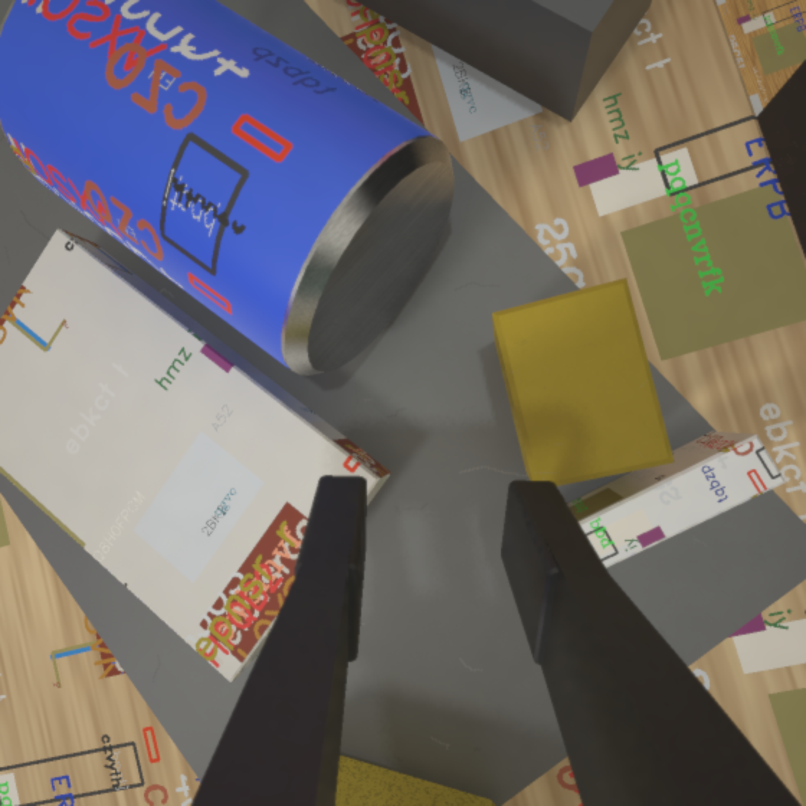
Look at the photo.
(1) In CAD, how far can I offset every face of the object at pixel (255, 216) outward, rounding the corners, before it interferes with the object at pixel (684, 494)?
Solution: 7.5 cm
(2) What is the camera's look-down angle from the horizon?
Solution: 79 deg
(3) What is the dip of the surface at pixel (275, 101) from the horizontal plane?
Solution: 26 deg
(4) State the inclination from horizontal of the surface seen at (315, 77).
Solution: 51 deg
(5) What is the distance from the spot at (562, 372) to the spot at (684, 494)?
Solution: 4.9 cm
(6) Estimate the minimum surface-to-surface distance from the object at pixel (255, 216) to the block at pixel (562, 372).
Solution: 3.2 cm
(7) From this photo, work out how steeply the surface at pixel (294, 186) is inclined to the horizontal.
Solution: 3 deg
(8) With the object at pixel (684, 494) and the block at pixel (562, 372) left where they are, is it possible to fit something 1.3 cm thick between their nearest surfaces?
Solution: no
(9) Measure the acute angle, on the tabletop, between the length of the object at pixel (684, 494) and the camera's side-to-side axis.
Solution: 29 deg
